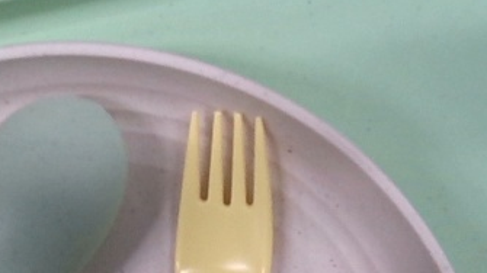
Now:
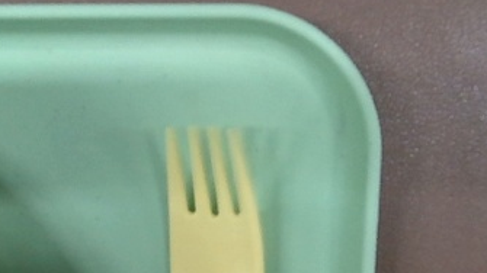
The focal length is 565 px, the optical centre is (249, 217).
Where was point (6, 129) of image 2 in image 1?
[346, 47]
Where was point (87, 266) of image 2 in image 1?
[443, 167]
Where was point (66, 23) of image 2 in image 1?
out of view
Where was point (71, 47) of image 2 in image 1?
out of view
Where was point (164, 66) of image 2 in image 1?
out of view
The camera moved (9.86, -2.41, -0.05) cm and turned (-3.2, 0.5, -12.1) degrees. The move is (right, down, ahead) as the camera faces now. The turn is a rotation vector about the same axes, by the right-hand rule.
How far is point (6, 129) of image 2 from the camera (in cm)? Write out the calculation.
Match in image 1: (346, 47)
Lens distortion: small
Without the rotation = (346, 47) rotated by (3.2, -0.5, 12.1) degrees = (380, 37)
Disparity in x = 380 - 6 = 374 px
Pixels from centre = 380 - 249 = 131 px
Depth = (focal length · move right - pixels from centre · move ahead) / disparity = (565 · 9.86 - 131 · (-0.05)) / 374 = (5570.9 - (-6.55)) / 374 = 5577.45 / 374 = 14.9 cm
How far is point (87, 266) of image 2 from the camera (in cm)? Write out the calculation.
Match in image 1: (443, 167)
Lens distortion: small
Without the rotation = (443, 167) rotated by (3.2, -0.5, 12.1) degrees = (448, 177)
Disparity in x = 448 - 87 = 361 px
Pixels from centre = 448 - 249 = 199 px
Depth = (focal length · move right - pixels from centre · move ahead) / disparity = (565 · 9.86 - 199 · (-0.05)) / 361 = (5570.9 - (-9.95)) / 361 = 5580.85 / 361 = 15.5 cm
